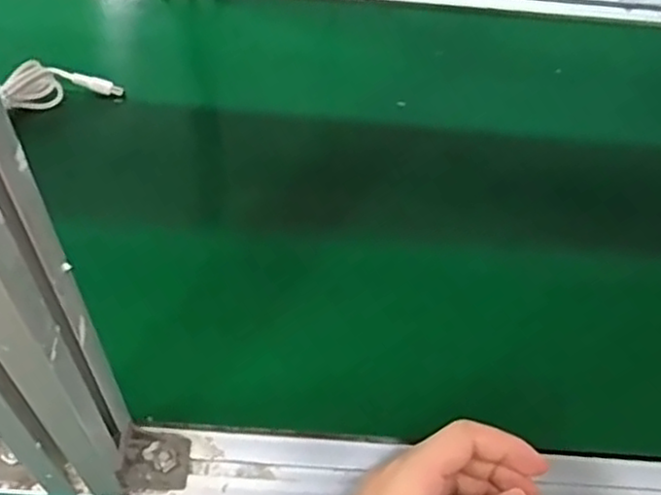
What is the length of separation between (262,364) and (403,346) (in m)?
0.104

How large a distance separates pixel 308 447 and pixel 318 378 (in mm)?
113

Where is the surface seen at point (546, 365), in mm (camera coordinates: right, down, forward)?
(138, 75, 463)

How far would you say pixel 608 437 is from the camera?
1.475ft

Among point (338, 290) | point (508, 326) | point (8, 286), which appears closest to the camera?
point (8, 286)

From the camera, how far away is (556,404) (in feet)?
1.525

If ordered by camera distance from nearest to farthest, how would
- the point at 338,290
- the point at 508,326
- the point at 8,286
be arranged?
the point at 8,286
the point at 508,326
the point at 338,290

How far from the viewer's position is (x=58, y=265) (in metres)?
0.254

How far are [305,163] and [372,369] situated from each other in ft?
0.512

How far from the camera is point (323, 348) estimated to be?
1.711 ft

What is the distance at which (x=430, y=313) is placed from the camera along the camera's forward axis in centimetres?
49.5

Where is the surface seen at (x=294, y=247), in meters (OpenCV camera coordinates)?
(-0.027, 0.000, 0.524)

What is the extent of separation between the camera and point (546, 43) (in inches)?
24.40

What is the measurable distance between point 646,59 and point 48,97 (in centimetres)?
60.9

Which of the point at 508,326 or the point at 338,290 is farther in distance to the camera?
the point at 338,290

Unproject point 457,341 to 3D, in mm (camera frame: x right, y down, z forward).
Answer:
(86, 63, 490)

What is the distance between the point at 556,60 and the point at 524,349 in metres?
0.284

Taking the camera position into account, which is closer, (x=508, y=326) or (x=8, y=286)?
(x=8, y=286)

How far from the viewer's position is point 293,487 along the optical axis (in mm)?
396

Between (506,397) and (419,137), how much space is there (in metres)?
0.192

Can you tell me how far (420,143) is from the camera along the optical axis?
1.710 ft

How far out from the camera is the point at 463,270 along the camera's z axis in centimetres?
47.7
